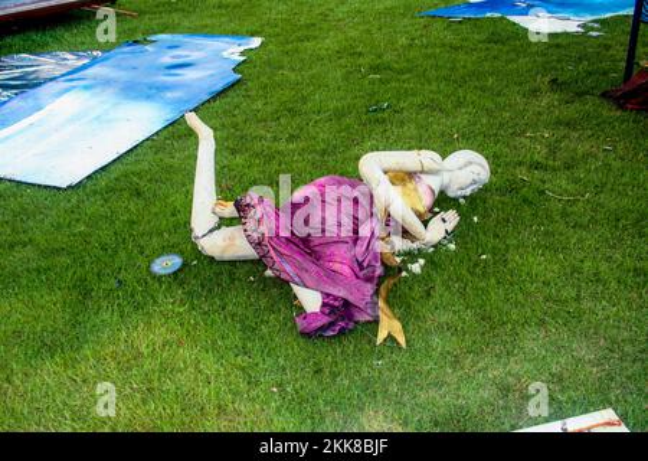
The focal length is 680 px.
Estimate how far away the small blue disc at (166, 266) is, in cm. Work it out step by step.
Opposite edges: (149, 266), (183, 262)
True size ≈ 16.1 cm
Size in the image = √((183 - 149)² + (266 - 262)²) = 34 px
Depth = focal length × true size / size in the image = 680 × 16.1 / 34 = 322.0 cm
